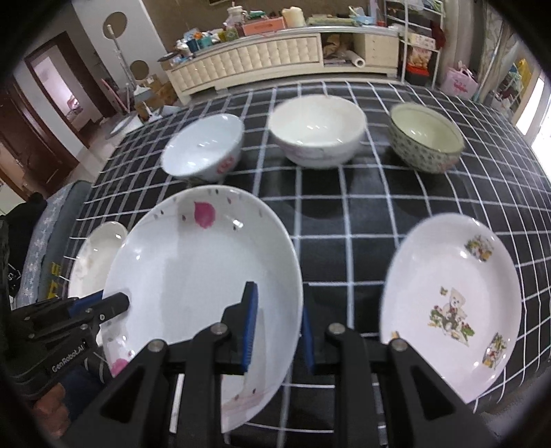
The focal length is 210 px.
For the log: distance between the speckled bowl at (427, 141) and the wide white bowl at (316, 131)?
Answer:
approx. 158 millimetres
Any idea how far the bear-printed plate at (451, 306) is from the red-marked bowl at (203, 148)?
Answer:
approx. 355 millimetres
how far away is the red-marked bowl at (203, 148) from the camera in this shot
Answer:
approx. 273 millimetres
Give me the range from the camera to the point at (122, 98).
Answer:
approx. 1252 millimetres
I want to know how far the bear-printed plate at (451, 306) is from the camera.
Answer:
approx. 135 millimetres
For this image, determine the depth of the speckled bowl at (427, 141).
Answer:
approx. 214 millimetres
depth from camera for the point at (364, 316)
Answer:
approx. 159 millimetres
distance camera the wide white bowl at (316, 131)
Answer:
approx. 249 millimetres
